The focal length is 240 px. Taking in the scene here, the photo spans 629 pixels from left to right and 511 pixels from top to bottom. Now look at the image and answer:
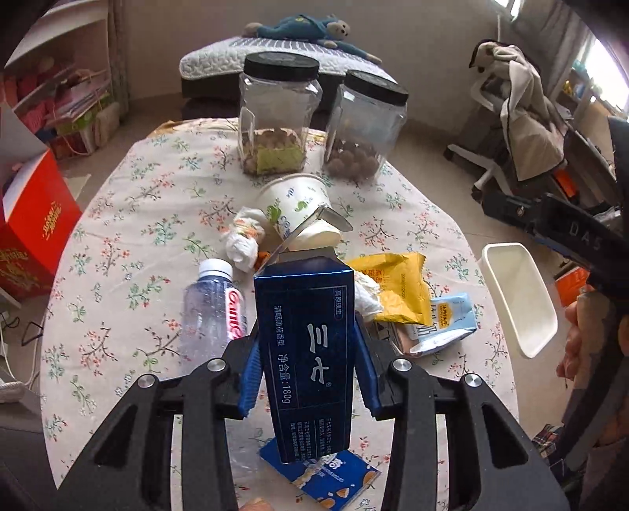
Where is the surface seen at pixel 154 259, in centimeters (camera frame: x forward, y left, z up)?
(22.7, 17.0, 0.1)

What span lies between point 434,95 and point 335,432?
1475mm

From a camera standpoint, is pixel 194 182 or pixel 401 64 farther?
pixel 401 64

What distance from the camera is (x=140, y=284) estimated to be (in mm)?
209

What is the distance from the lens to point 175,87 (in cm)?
81.5

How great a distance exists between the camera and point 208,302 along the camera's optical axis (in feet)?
0.576

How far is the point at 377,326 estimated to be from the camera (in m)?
0.211

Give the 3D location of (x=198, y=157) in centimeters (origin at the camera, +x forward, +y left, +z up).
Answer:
(31.8, 16.9, 15.6)

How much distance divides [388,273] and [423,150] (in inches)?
45.38

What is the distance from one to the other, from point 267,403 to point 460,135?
65.94 inches

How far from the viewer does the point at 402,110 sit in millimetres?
264

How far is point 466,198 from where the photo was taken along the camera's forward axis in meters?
0.920

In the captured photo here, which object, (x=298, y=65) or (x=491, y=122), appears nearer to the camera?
(x=298, y=65)

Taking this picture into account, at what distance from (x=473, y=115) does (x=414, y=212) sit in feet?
4.382

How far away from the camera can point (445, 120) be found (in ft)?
3.624

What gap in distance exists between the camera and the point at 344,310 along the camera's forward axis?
0.315 ft

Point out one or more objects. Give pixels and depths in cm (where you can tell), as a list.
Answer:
- clear plastic bottle [212, 315]
- small blue packet [334, 472]
- dark blue carton [308, 346]: 9.4 cm
- paper cup [295, 208]: 23.6 cm

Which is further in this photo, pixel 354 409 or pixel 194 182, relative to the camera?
pixel 194 182
